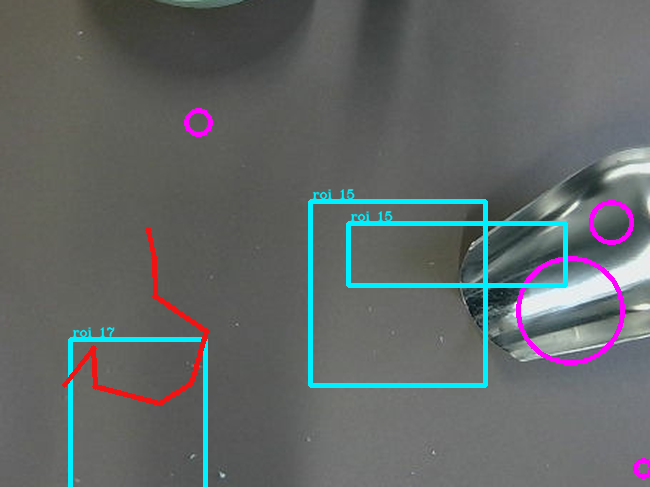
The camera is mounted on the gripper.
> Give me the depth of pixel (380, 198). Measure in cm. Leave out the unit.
38.1
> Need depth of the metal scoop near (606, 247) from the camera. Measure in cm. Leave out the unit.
35.7
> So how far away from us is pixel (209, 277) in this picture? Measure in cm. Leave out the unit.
38.5
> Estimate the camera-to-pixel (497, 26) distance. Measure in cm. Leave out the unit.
37.8
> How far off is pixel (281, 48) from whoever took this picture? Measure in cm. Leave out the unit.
38.4
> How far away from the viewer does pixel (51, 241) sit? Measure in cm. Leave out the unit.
38.9
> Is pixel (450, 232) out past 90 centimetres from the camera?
Nope
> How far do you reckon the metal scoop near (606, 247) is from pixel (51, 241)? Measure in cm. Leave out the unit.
31.3
